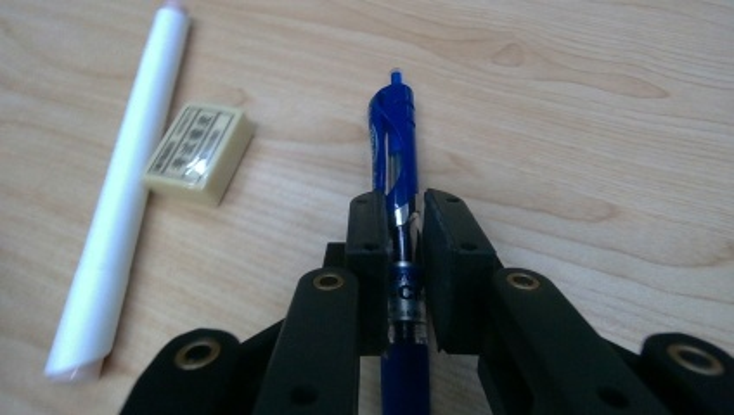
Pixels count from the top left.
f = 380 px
[request] I need the width of the small cream eraser. (Unit: millimeters)
[reply] 25
[request] Please compute the straight-line distance between the small cream eraser near (198,154) and the blue ballpoint pen near (393,140). (Unit: millimeters)
[reply] 61
